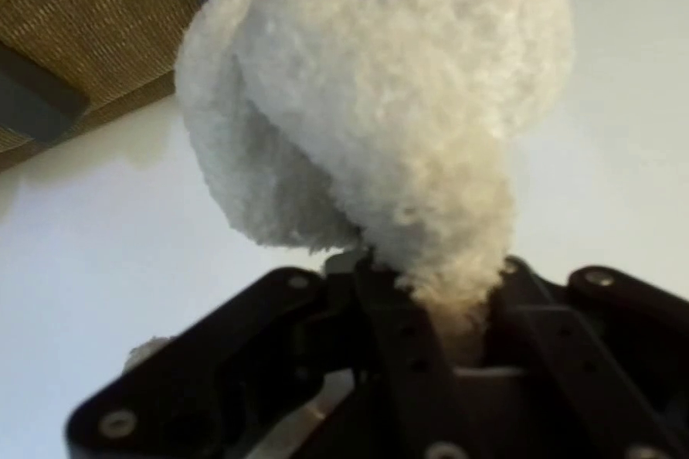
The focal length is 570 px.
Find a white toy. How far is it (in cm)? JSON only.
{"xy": [368, 73], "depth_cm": 10.6}
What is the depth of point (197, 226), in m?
0.46
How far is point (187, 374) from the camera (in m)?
0.09
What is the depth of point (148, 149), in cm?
49.1
